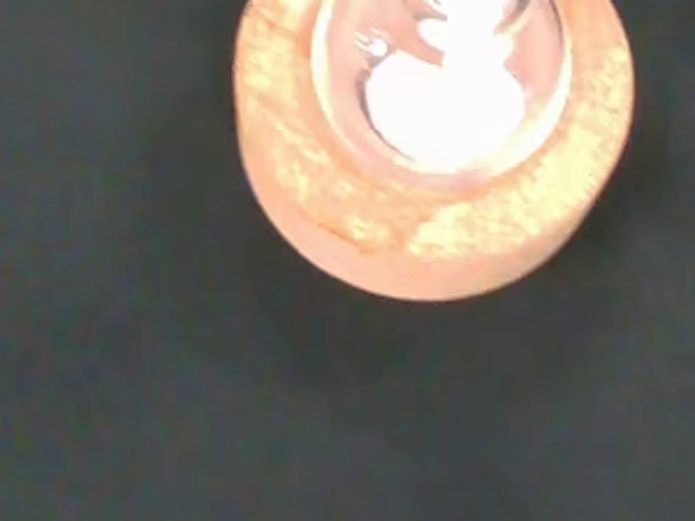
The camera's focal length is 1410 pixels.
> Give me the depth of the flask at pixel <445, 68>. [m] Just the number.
0.264
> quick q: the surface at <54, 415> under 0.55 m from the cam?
yep
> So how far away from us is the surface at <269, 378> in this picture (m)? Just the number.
0.289
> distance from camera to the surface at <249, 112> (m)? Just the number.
0.276
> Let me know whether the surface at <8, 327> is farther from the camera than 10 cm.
yep
